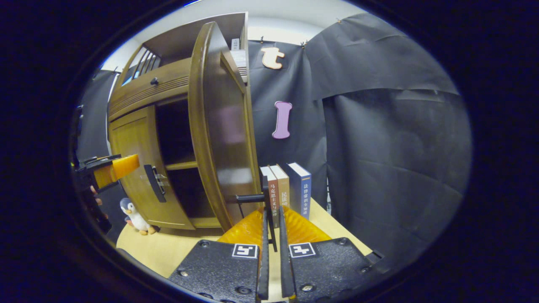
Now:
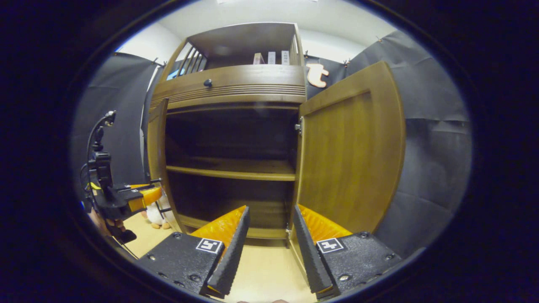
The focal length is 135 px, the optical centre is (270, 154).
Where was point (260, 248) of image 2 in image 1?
hidden
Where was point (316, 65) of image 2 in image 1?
[272, 48]
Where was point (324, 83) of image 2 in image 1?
[280, 64]
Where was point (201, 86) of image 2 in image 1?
[148, 85]
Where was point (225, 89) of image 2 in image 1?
[170, 84]
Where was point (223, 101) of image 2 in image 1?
[169, 95]
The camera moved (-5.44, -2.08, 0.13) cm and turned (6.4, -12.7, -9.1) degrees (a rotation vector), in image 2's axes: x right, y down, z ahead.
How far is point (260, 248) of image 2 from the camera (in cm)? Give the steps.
Match in image 1: hidden, so can't triangulate
Depth by eye ≈ 47.3 cm
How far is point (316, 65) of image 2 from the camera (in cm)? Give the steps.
Match in image 1: (272, 48)
Lens distortion: too large to triangulate
Depth by eye ≈ 92.2 cm
